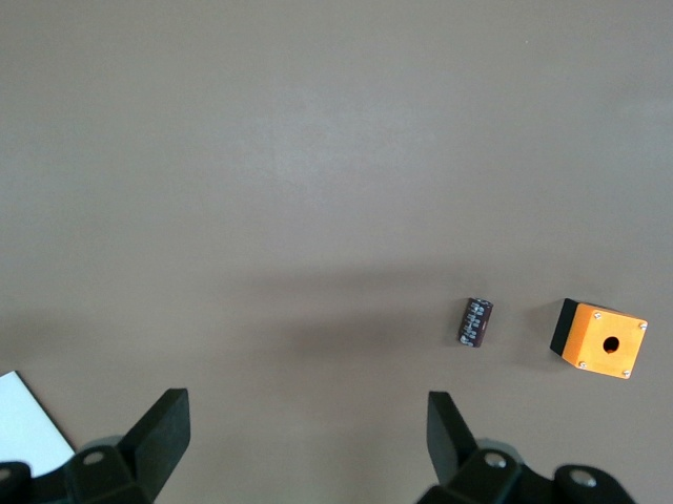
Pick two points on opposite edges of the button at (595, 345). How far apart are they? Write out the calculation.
Actual size ≈ 8.1 cm
Opposite edges: (588, 370), (607, 308)
Size in the image = √((607 - 588)² + (370 - 308)²) = 65 px
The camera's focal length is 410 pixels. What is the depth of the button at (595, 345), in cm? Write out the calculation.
Depth = focal length · actual size / size in the image = 410 · 8.1 / 65 = 51.1 cm
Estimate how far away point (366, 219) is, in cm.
53.8
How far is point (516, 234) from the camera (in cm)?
54.2
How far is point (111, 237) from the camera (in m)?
0.540
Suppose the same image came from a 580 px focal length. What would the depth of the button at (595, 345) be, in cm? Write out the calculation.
Depth = focal length · actual size / size in the image = 580 · 8.1 / 65 = 72.3 cm
